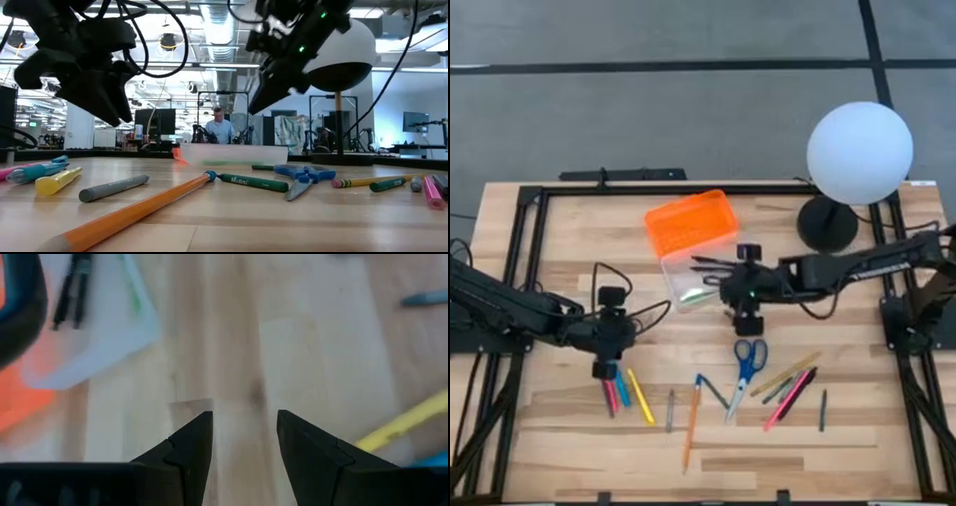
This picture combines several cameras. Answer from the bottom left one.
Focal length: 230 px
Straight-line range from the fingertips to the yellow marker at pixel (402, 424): 11 cm.
